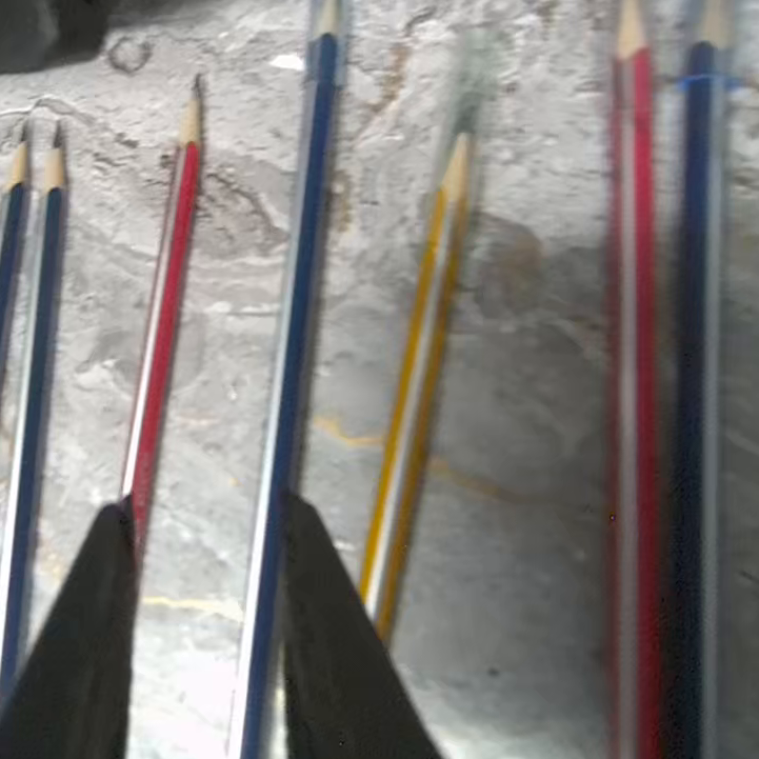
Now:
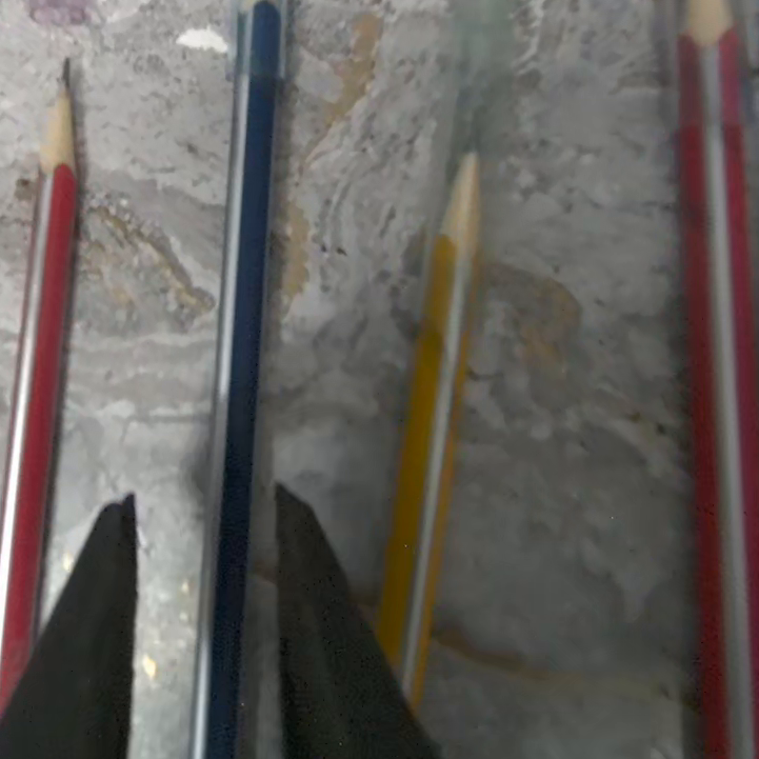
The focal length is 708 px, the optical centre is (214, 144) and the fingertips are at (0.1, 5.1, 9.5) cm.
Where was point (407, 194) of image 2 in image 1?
[423, 165]
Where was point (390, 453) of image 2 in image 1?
[401, 340]
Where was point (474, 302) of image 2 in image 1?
[461, 237]
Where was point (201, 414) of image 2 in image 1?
[274, 311]
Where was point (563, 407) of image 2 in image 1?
[524, 311]
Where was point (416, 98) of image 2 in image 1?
[432, 100]
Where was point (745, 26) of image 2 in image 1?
[661, 48]
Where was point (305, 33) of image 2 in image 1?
[358, 57]
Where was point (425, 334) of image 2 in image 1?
[425, 258]
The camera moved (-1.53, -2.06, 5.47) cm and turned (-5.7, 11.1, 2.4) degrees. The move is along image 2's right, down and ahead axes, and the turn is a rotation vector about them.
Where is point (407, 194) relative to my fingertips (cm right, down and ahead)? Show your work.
In image 1: (423, 165)
Lens distortion: small
Without the rotation = (423, 165) rotated by (5.7, -11.1, -2.4) degrees = (280, 89)
Shift in x = 280 - 407 = -127 px
Pixels from centre = 280 - 214 = 66 px
Depth = (focal length · move right - pixels from centre · move ahead) / shift = (708 · (-1.53) - 66 · 5.47) / (-127) = (-1083.24 - 361.02) / (-127) = -1444.26 / (-127) = 11.4 cm
Right of the camera = (x - centre x) · depth / focal length = (407 - 214) · 11.4 / 708 = 3.1 cm
Down from the camera = (y - centre y) · depth / focal length = (194 - 144) · 11.4 / 708 = 0.8 cm
From the fingertips = (right, down, depth) - fingertips = (3.1, 0.8, 11.4) - (0.1, 5.1, 9.5) = (3.0, -4.3, 1.9) cm
Between the fingers? no
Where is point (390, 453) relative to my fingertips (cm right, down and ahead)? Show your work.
In image 1: (401, 340)
Lens distortion: small
Without the rotation = (401, 340) rotated by (5.7, -11.1, -2.4) degrees = (263, 256)
Shift in y = 256 - 453 = -197 px
Pixels from centre = 256 - 144 = 112 px
Depth = (focal length · move down - pixels from centre · move ahead) / shift = (708 · (-2.06) - 112 · 5.47) / (-197) = (-1458.48 - 612.64) / (-197) = -2071.12 / (-197) = 10.5 cm
Right of the camera ≈ 2.6 cm
Down from the camera ≈ 4.3 cm
From the fingertips = (right, down, depth) - fingertips = (2.6, 4.3, 10.5) - (0.1, 5.1, 9.5) = (2.5, -0.8, 1.0) cm
Between the fingers? maybe
